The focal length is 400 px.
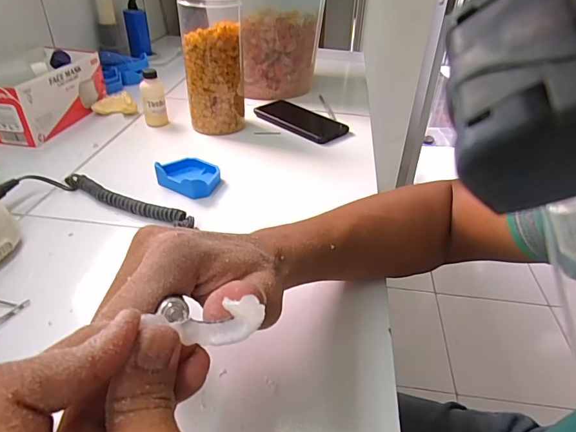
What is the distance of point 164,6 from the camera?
1186mm

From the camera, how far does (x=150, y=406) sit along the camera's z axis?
147 millimetres

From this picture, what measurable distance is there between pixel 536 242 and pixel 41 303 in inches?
16.55

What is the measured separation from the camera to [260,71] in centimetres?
76.1

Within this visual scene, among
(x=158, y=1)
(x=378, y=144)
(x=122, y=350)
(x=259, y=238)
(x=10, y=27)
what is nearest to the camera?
(x=122, y=350)

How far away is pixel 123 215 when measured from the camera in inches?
18.13

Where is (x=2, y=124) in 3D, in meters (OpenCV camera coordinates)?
(-0.400, -0.128, 0.576)

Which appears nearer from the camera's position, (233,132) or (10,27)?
(233,132)

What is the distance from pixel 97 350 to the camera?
5.46 inches

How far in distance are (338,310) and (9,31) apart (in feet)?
2.584

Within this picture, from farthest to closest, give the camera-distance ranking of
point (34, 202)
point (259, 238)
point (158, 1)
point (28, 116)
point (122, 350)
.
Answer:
point (158, 1)
point (28, 116)
point (34, 202)
point (259, 238)
point (122, 350)

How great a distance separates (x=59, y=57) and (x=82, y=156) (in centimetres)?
18.3

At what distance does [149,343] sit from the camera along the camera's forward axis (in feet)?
0.499

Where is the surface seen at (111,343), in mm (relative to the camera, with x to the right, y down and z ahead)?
(-62, 45, 143)

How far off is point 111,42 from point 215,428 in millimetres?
876

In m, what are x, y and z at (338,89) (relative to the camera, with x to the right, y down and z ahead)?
(0.118, -0.287, 0.913)

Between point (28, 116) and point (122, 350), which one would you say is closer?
point (122, 350)

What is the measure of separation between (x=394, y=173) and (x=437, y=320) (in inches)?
28.01

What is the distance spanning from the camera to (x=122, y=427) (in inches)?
5.57

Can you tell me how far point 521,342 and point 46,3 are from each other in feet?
5.039

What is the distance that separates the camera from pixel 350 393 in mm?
304

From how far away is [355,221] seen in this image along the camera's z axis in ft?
1.101

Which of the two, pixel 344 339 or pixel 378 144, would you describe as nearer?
pixel 344 339
